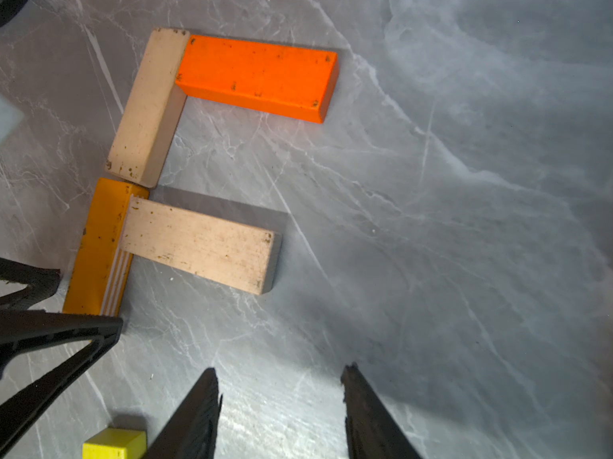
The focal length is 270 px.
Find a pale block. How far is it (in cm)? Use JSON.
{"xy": [147, 109], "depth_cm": 15.8}
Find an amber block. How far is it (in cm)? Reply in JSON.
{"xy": [98, 250], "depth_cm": 15.6}
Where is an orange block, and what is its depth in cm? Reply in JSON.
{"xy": [255, 76], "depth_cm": 14.0}
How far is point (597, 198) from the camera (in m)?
0.11
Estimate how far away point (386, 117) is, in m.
0.13
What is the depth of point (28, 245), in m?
0.19
